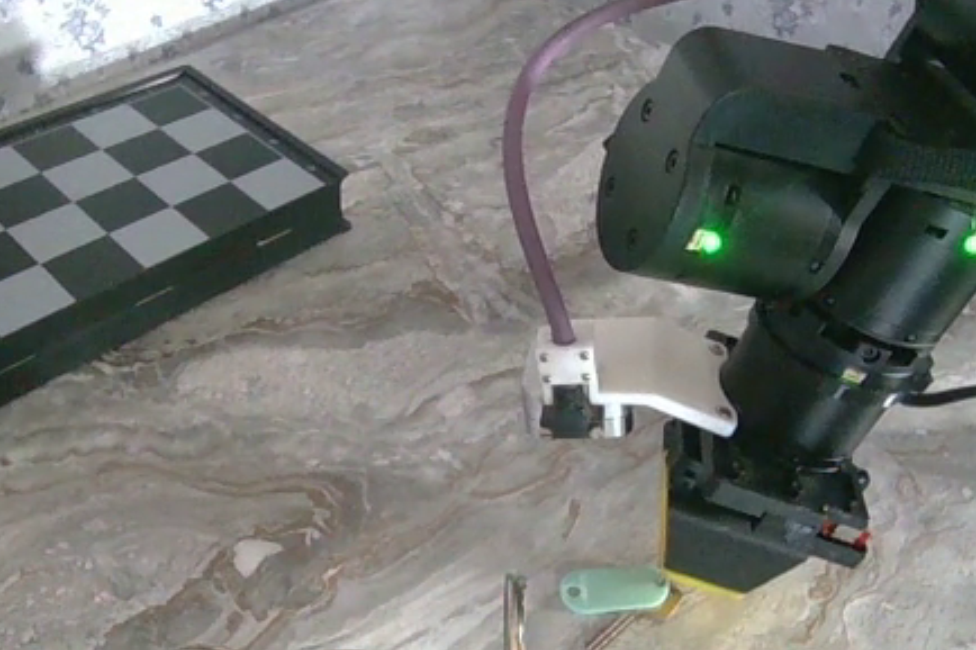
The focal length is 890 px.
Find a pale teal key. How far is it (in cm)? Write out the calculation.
Position in the image: (612, 590)
Opposite edges: (563, 594), (671, 584)
Size in the image = sqrt((671 - 563)^2 + (594 - 584)^2) = 108 px
Physical size ≈ 4.9 cm
Depth = focal length * physical size / size in the image = 890 * 4.9 / 108 = 40.4 cm
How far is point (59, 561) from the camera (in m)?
0.389
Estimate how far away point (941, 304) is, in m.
0.269
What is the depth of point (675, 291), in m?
0.542
